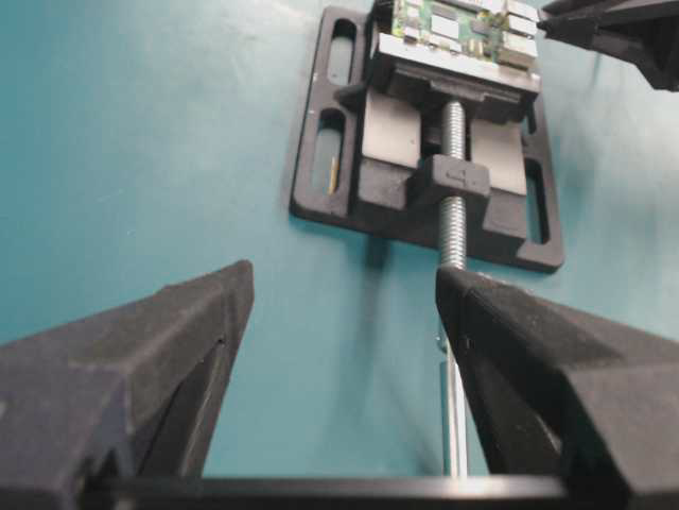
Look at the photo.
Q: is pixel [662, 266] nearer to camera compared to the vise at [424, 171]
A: no
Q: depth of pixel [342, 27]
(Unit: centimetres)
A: It's 48.4 centimetres away.
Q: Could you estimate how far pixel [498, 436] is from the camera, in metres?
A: Approximately 0.127 metres.
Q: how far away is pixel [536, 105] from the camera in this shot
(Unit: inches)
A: About 18.7 inches.
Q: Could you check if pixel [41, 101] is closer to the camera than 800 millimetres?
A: yes
